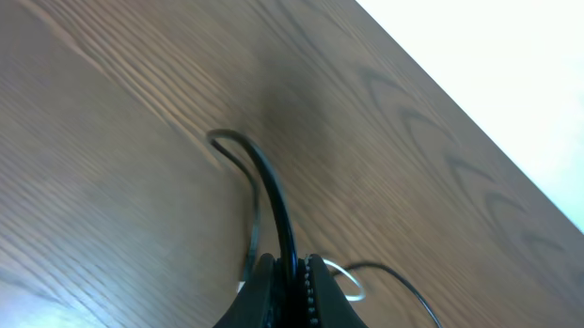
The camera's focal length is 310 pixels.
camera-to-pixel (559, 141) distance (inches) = 17.7
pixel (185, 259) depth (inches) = 12.3
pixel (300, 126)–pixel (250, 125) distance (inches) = 2.6
